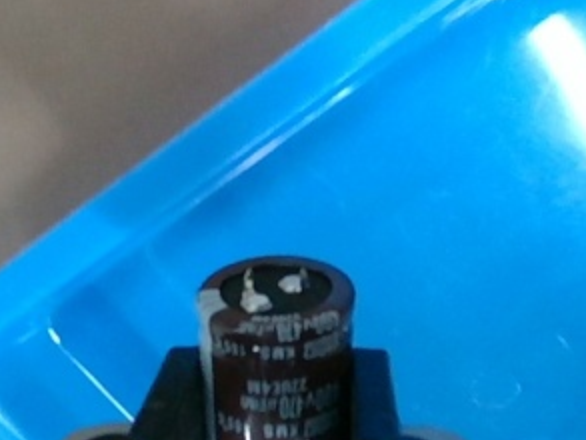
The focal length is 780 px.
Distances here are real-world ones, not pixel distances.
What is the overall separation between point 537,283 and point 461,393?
48mm

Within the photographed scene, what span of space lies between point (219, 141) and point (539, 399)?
14.7 cm

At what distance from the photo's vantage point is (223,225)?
248 mm

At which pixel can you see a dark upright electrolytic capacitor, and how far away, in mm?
(275, 341), 142 mm

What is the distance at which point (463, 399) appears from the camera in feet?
0.888

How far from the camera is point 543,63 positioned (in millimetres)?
221

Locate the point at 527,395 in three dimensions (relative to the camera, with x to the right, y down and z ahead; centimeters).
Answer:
(8.0, 5.9, 26.9)

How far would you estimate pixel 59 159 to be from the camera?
0.245m

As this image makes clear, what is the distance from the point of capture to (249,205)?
244mm

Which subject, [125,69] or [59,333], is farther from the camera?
[59,333]

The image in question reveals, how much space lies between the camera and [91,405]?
10.80 inches

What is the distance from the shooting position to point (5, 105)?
239 mm

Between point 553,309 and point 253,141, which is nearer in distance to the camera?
point 253,141

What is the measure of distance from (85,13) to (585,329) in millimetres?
188

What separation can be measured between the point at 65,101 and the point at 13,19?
0.093ft

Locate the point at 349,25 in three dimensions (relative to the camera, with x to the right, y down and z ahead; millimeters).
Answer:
(14, -49, 189)

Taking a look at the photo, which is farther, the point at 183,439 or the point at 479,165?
the point at 479,165

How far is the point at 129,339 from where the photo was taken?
0.881 ft
